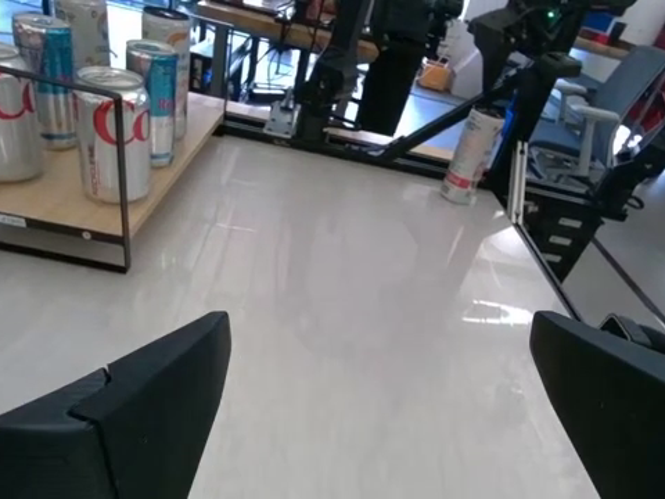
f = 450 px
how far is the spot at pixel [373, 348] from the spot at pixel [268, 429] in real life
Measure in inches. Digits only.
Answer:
5.8
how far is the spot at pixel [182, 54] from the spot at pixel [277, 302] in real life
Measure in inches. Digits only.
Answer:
12.9
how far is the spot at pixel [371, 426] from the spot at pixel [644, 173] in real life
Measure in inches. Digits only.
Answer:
33.4
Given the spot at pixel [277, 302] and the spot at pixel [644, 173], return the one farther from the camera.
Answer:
spot at pixel [644, 173]
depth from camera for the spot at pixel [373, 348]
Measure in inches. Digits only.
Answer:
18.1
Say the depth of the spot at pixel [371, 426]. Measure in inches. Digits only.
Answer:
15.0
